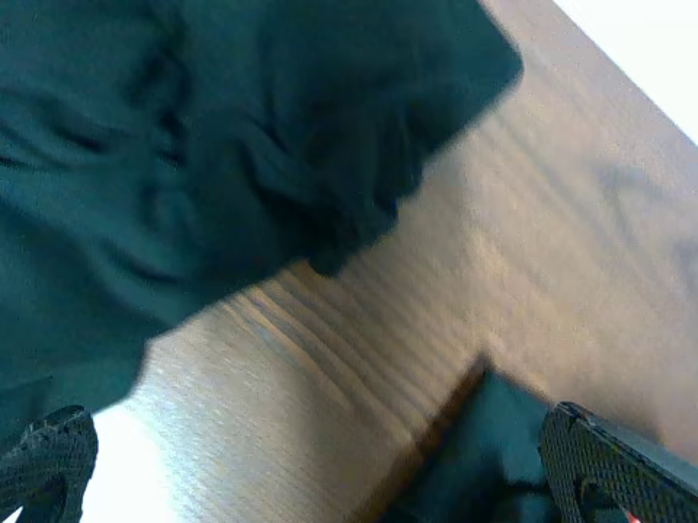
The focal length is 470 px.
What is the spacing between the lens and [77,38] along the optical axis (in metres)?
0.179

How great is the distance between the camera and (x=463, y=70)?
30.8 cm

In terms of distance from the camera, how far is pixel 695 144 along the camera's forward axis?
1.333 feet

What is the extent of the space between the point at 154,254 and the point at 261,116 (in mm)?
91

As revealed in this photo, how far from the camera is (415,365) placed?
291 mm

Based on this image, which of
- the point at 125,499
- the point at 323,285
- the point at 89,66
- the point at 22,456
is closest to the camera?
the point at 22,456

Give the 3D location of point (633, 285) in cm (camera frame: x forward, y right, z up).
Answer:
(36.0, 20.9, -1.8)

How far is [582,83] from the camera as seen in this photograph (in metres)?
0.376

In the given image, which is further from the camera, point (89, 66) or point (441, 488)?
point (441, 488)

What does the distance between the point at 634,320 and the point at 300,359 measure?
25.2 centimetres

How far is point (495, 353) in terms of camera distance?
0.311m

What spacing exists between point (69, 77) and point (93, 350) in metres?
0.117

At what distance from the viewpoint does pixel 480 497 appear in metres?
0.290

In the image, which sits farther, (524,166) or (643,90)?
(643,90)

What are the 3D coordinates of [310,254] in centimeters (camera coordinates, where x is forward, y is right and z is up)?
(26.4, -2.2, 0.4)

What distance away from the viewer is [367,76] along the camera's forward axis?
277mm

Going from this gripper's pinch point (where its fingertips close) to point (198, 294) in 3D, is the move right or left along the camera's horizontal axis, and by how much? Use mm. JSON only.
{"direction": "left", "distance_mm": 71}

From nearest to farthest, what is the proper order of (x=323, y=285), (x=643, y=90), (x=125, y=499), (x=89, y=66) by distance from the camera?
1. (x=89, y=66)
2. (x=125, y=499)
3. (x=323, y=285)
4. (x=643, y=90)

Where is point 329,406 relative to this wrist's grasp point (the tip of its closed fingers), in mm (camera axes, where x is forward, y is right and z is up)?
(174, -5, -49)

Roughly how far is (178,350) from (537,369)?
9.01 inches

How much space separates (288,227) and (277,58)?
0.304ft

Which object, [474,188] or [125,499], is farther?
[474,188]

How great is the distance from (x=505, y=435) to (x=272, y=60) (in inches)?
10.40

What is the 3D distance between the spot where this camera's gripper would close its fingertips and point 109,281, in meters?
0.164

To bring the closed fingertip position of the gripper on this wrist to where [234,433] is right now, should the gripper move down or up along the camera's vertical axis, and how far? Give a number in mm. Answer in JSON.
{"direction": "down", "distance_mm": 59}

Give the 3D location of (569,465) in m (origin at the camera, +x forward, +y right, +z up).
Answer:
(0.089, 0.040, -0.038)

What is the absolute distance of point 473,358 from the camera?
30.5cm
